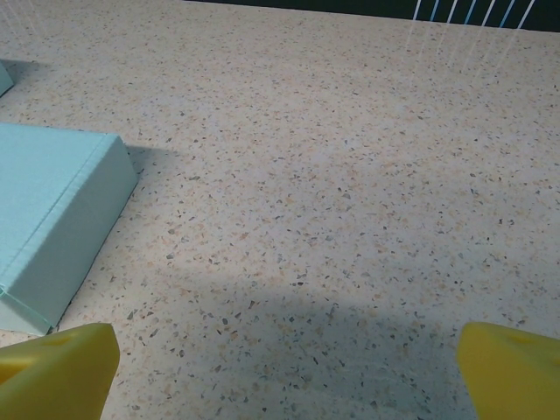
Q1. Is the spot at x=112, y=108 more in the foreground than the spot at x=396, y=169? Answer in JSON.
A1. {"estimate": false}

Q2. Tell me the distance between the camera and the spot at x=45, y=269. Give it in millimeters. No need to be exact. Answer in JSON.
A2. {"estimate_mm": 155}

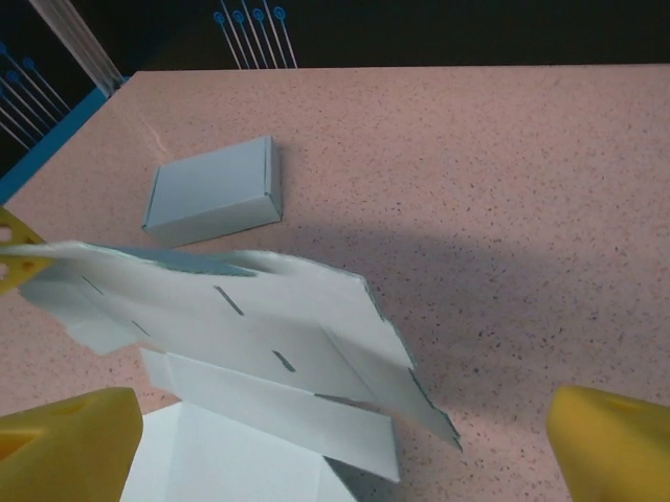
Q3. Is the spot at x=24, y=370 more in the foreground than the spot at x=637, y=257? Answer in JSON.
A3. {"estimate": false}

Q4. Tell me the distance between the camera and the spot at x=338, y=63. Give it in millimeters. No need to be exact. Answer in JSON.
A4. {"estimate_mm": 619}

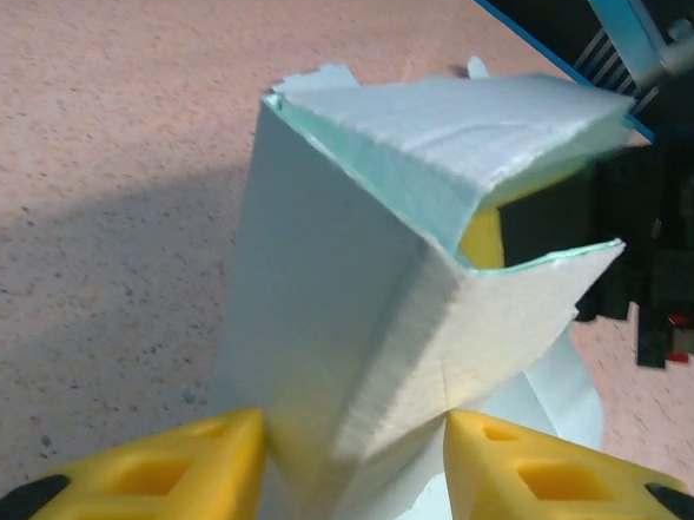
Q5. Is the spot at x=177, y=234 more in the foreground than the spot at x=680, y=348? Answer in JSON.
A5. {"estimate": false}

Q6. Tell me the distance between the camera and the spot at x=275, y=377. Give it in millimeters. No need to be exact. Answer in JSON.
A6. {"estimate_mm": 88}

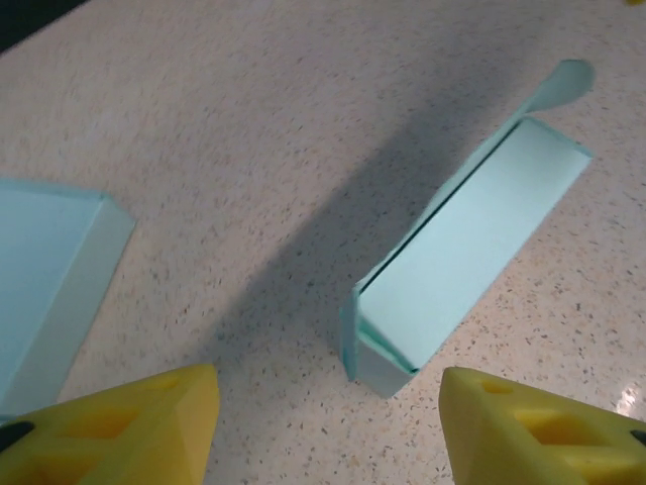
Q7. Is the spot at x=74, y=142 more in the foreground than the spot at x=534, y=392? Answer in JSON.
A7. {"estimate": false}

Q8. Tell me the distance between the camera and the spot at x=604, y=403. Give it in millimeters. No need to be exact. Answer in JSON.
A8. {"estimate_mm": 238}

